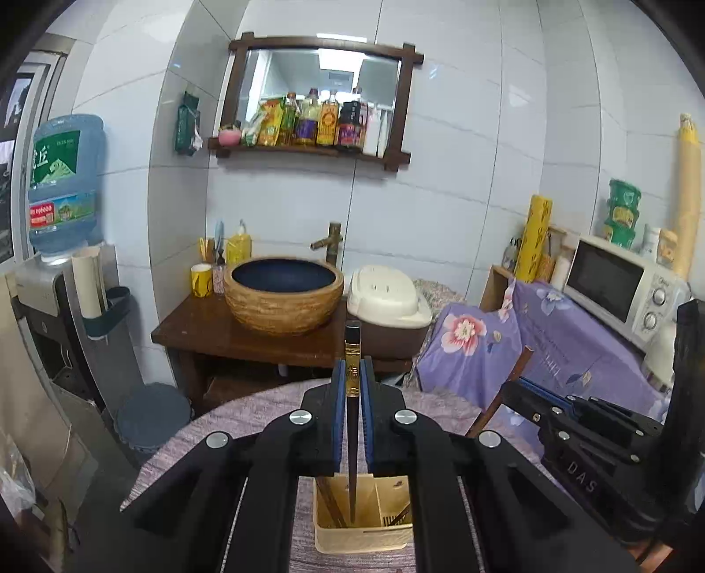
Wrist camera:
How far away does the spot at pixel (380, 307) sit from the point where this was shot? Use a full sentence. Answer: Relative to the camera, the spot at pixel (380, 307) sits at a depth of 25.4 inches.
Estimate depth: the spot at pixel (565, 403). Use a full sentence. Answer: The range from the camera to the spot at pixel (565, 403) is 4.7 inches.
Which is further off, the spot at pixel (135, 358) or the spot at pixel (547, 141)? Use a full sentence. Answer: Given the spot at pixel (135, 358) and the spot at pixel (547, 141), the farther one from the lens is the spot at pixel (547, 141).
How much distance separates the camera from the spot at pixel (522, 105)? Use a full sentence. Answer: Seen from the camera, the spot at pixel (522, 105) lies at a depth of 33.0 inches.
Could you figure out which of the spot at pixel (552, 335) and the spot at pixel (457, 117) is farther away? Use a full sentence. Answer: In terms of distance to the camera, between the spot at pixel (552, 335) and the spot at pixel (457, 117) the larger belongs to the spot at pixel (457, 117).
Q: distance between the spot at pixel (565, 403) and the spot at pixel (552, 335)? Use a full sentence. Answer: The distance of the spot at pixel (565, 403) from the spot at pixel (552, 335) is about 32.2 inches.
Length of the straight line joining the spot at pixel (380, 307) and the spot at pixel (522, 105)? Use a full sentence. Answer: The estimated distance from the spot at pixel (522, 105) to the spot at pixel (380, 307) is 46.9 inches.
